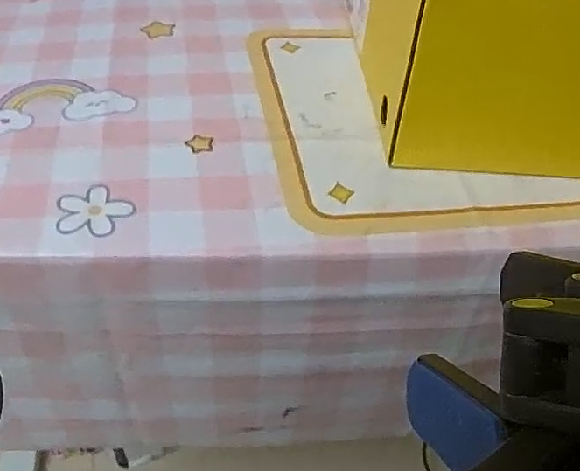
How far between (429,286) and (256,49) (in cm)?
22.0

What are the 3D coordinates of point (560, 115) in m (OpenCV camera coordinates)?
(0.157, -0.066, 0.349)

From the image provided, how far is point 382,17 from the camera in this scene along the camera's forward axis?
1.252 feet

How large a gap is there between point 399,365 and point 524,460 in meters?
0.31

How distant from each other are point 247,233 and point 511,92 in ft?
0.53

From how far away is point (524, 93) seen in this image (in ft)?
1.11

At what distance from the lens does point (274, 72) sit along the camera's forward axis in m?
0.44

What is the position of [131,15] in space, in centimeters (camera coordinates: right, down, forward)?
(-12.2, -17.3, 48.3)

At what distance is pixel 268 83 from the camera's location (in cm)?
42.6

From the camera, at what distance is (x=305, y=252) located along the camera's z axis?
1.056 feet

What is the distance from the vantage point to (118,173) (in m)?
0.35

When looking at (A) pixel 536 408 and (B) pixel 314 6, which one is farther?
(B) pixel 314 6

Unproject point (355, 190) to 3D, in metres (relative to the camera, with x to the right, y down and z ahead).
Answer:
(0.036, -0.024, 0.357)

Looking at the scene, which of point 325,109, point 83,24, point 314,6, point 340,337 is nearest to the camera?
point 340,337

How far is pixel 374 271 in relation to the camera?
1.090 feet

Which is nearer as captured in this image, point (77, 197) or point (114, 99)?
point (77, 197)

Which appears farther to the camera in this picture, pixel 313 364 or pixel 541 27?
pixel 313 364

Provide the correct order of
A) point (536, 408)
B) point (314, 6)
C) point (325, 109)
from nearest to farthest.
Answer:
1. point (536, 408)
2. point (325, 109)
3. point (314, 6)

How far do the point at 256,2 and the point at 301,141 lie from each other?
192 millimetres

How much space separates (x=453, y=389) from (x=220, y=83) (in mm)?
339

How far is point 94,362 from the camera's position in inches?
13.98

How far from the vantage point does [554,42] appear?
315 millimetres

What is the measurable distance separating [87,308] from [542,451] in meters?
0.28
